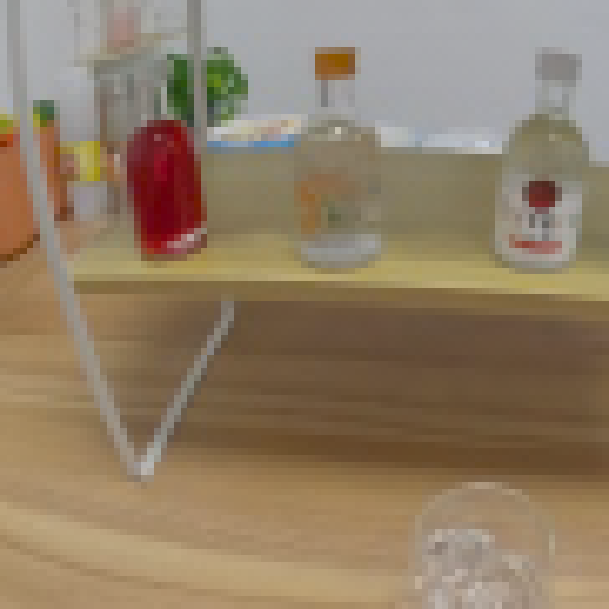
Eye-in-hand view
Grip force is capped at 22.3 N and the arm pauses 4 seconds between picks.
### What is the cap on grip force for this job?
22.3 N

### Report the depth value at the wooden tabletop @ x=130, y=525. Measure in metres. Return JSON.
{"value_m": 0.352}

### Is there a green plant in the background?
Yes, there is a leafy green plant behind the shelf.

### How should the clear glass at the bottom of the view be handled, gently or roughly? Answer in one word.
Gently

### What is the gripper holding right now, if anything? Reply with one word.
Nothing

